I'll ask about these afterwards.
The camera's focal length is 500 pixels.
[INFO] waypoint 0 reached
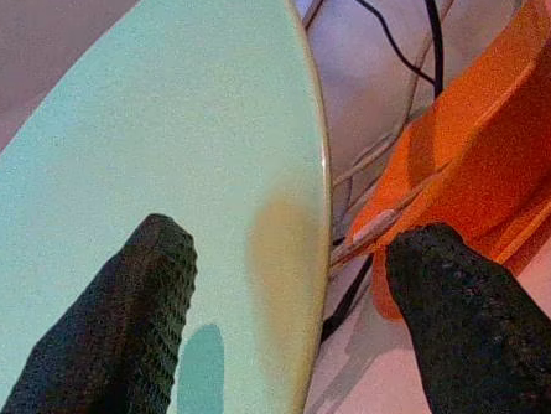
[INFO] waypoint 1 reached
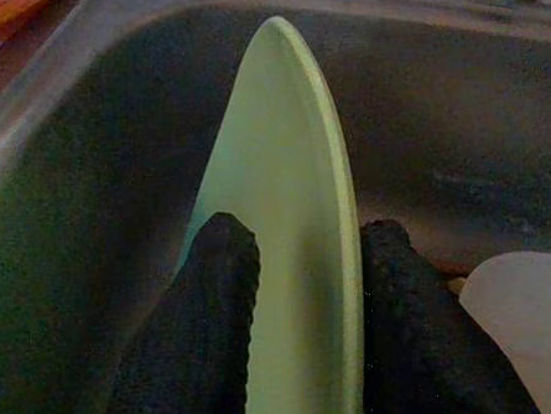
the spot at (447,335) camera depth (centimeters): 6.6
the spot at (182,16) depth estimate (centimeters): 27.6
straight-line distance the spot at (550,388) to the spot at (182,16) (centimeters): 32.4
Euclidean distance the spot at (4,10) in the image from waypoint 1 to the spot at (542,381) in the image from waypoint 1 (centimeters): 37.1
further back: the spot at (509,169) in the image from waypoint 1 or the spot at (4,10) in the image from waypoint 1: spot at (509,169) in the image from waypoint 1
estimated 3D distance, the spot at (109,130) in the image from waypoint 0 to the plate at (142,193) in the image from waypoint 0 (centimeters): 4.3
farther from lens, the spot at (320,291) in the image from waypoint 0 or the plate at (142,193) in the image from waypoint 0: plate at (142,193) in the image from waypoint 0
